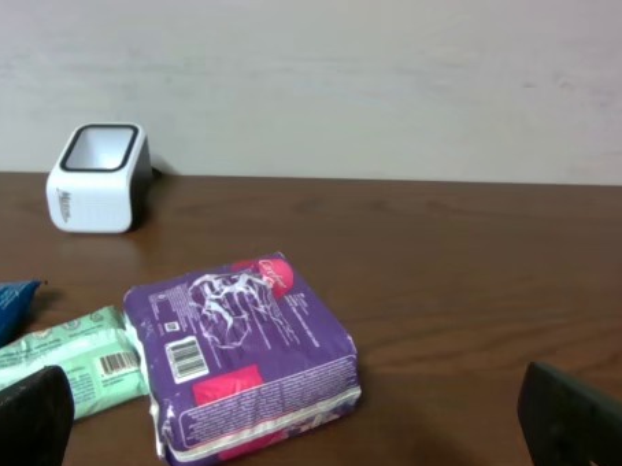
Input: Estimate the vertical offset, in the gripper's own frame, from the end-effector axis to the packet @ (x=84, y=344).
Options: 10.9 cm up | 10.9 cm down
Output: 10.9 cm down
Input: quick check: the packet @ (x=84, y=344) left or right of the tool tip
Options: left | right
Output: left
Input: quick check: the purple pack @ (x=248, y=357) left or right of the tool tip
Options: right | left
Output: left
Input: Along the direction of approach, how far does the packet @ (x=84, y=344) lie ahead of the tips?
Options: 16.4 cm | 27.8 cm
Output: 16.4 cm
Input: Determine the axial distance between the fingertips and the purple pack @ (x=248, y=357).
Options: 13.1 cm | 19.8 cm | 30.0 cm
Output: 13.1 cm
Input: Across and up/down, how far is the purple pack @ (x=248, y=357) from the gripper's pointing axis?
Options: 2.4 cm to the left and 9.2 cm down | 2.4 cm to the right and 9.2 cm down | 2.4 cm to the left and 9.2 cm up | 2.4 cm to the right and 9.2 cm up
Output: 2.4 cm to the left and 9.2 cm down
